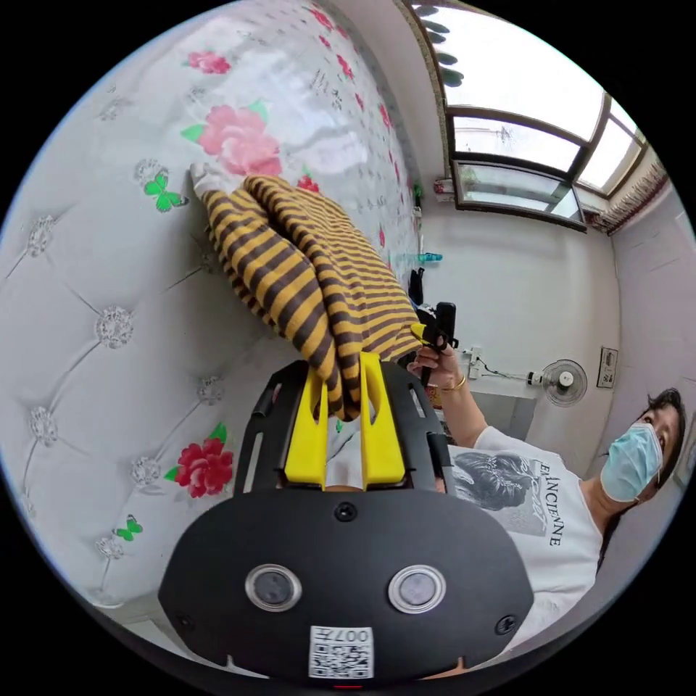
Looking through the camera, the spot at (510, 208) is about 1.050 meters away.
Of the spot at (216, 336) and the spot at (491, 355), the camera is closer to the spot at (216, 336).
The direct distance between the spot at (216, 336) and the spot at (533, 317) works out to 2.113 meters.
